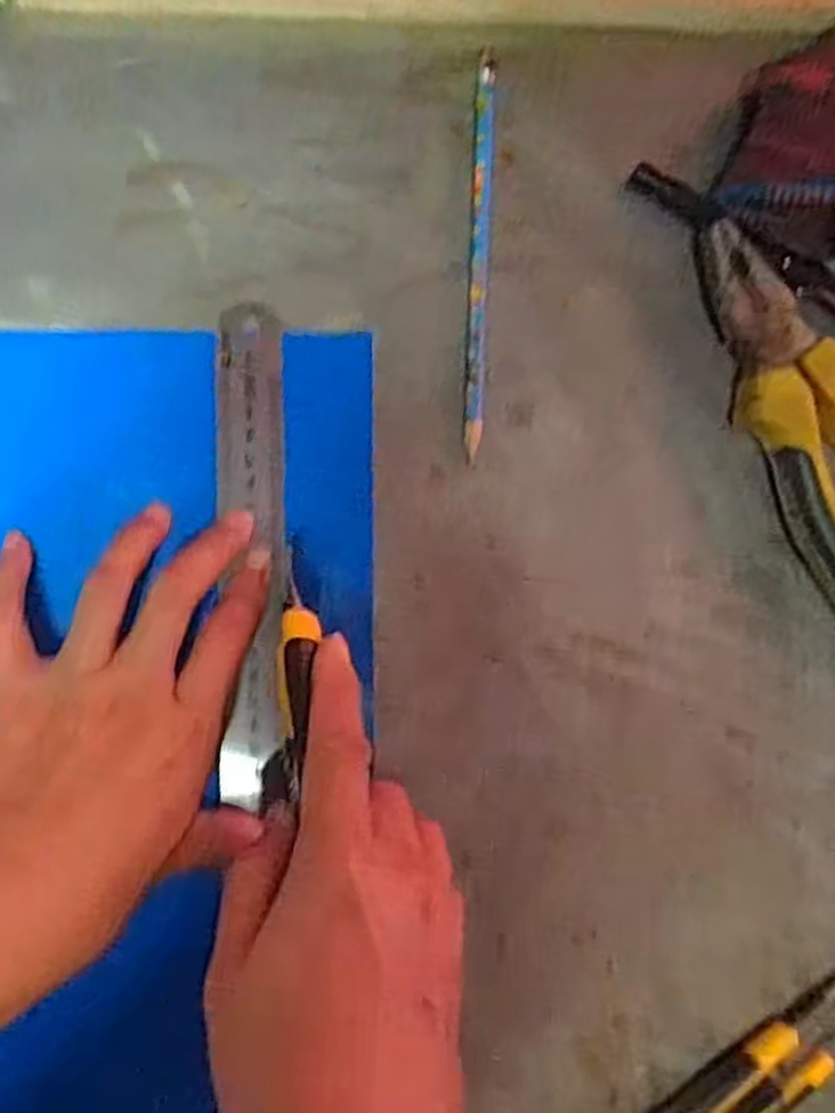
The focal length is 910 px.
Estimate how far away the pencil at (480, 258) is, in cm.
38.5
